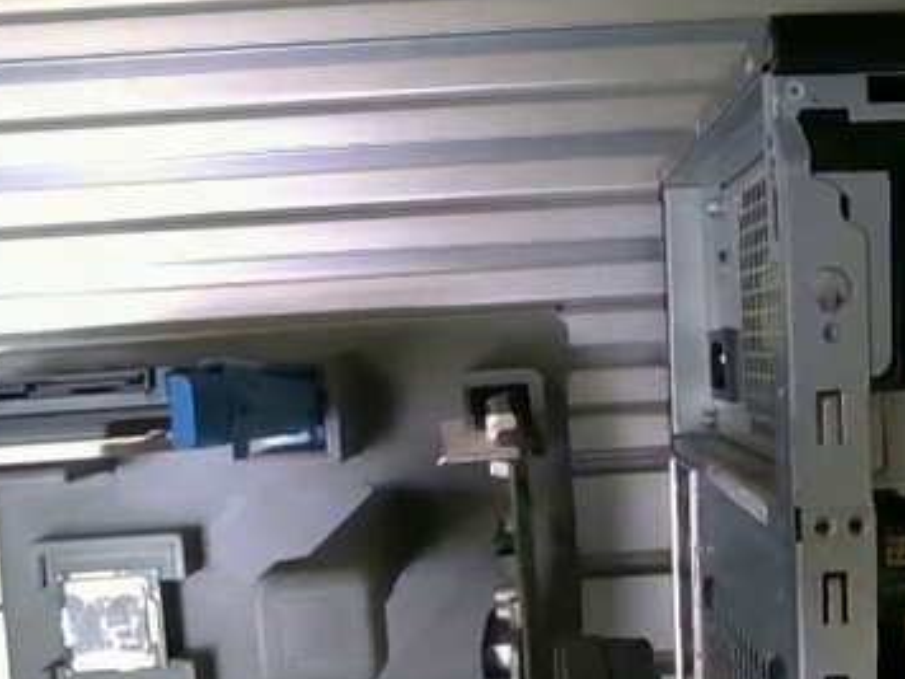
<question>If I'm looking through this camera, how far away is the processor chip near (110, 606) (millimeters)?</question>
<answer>362</answer>
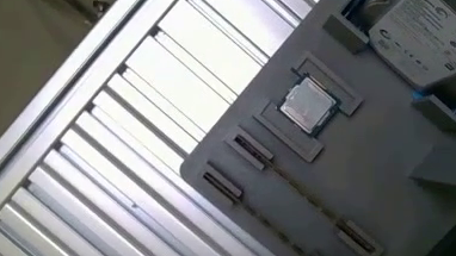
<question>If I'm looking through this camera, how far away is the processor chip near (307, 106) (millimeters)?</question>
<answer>357</answer>
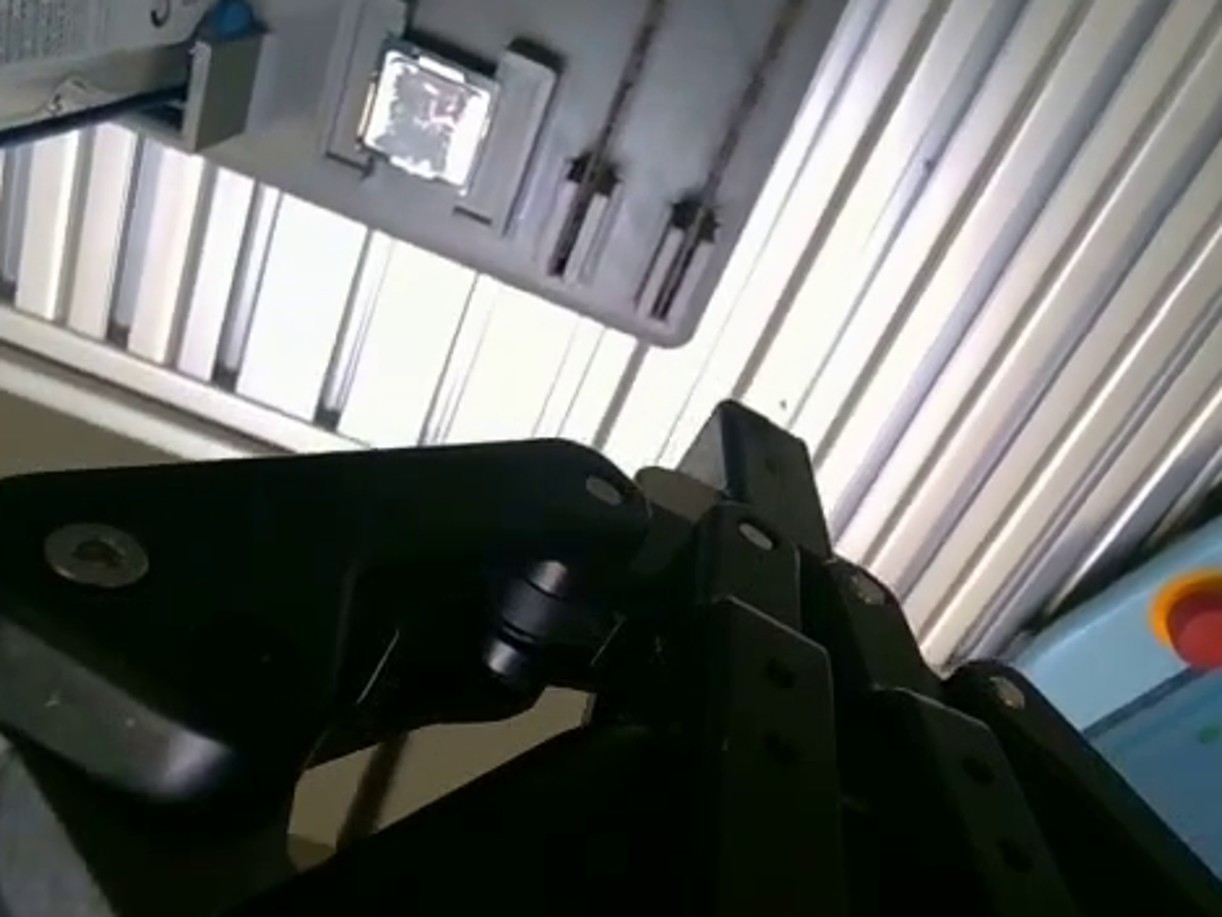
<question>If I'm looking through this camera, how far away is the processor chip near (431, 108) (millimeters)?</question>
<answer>316</answer>
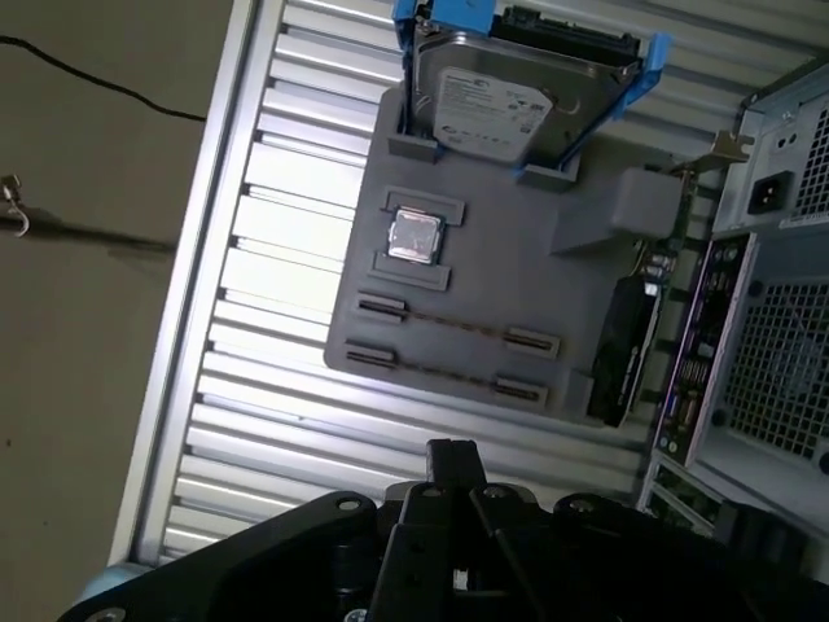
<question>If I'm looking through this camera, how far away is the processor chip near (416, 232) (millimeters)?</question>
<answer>356</answer>
